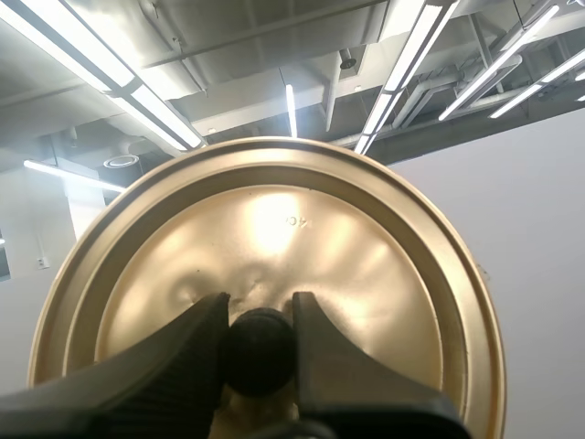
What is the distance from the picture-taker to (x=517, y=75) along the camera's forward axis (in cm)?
444.2

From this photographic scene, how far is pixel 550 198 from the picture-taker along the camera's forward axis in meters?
0.502

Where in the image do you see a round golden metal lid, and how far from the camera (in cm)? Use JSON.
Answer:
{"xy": [274, 239], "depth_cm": 14.4}

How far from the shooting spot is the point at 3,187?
341.3 cm

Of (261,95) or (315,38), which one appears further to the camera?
(261,95)

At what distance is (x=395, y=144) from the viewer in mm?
4907

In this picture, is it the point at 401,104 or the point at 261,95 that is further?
the point at 401,104

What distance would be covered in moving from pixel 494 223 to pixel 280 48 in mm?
2091

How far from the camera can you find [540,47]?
4.280 metres

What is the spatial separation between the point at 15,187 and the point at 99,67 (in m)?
2.495

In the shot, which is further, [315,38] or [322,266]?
[315,38]

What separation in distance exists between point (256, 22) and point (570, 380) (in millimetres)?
2077

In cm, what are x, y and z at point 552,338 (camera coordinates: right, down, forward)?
(35.6, 16.9, 49.4)

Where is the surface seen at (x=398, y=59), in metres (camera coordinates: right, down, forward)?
(0.748, -1.190, 2.649)

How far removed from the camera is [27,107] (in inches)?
85.46

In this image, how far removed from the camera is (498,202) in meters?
0.505

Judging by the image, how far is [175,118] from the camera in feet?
8.355

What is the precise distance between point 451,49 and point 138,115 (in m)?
2.922
